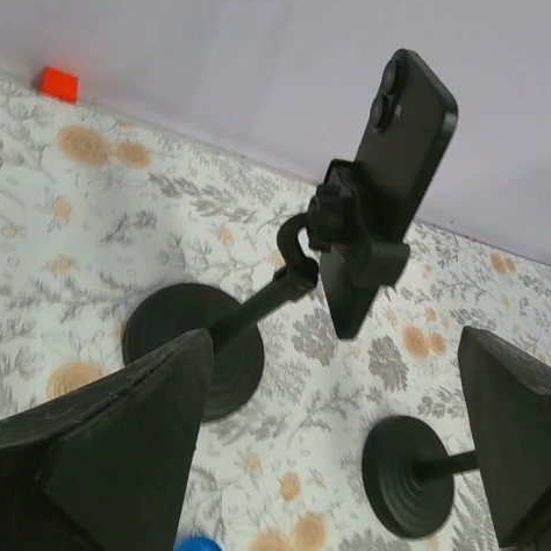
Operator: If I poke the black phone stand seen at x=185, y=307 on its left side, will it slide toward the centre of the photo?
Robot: Yes.
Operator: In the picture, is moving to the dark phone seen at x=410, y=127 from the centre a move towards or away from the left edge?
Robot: Away from.
